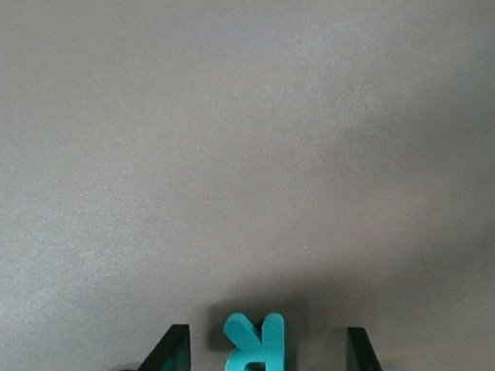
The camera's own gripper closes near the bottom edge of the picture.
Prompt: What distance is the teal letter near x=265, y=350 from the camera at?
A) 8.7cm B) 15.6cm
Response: B

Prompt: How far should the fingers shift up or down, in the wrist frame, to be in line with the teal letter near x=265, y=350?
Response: up 0.5cm

